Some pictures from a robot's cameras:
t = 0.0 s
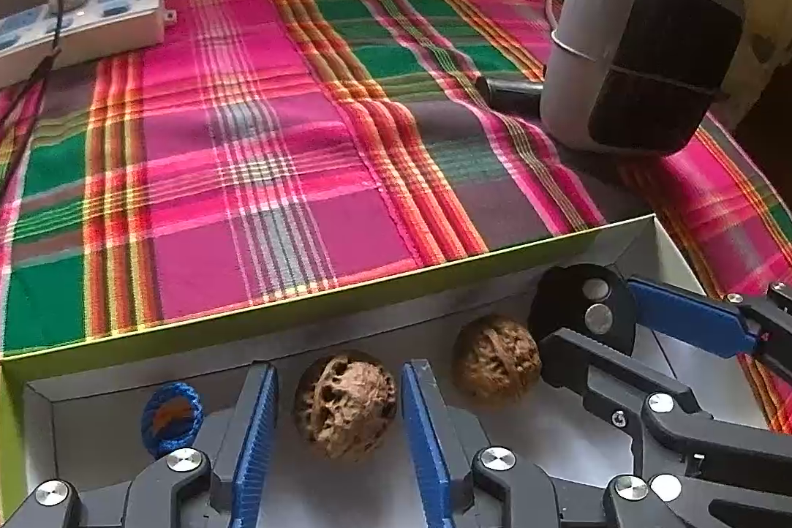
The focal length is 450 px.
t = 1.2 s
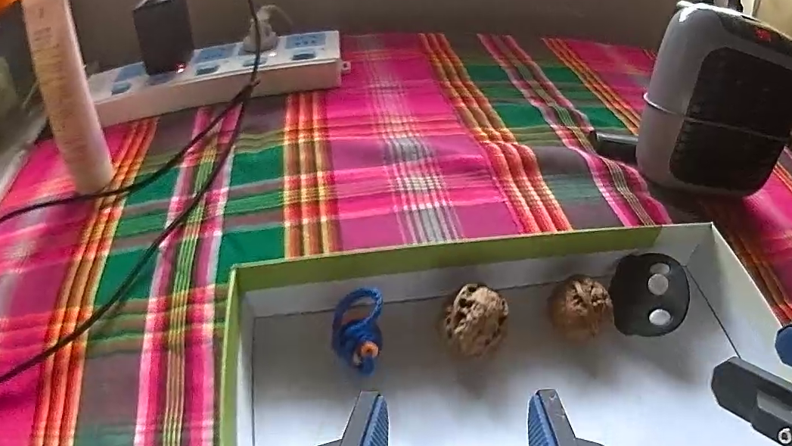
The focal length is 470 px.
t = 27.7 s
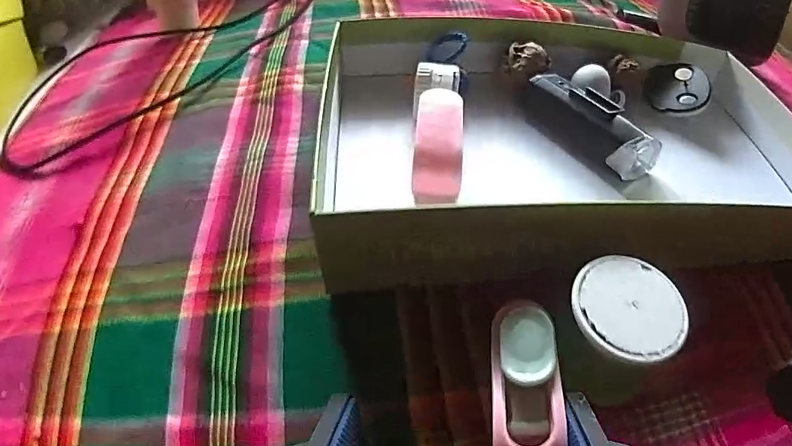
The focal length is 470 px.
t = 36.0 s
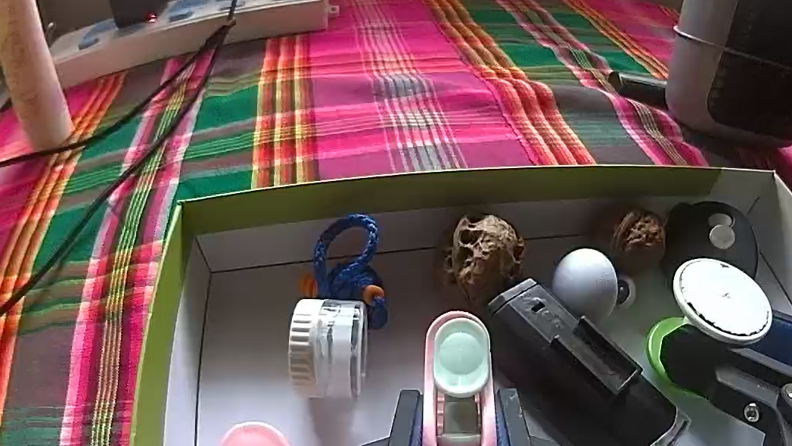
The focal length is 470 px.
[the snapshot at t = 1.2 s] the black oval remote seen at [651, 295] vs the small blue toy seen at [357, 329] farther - the black oval remote
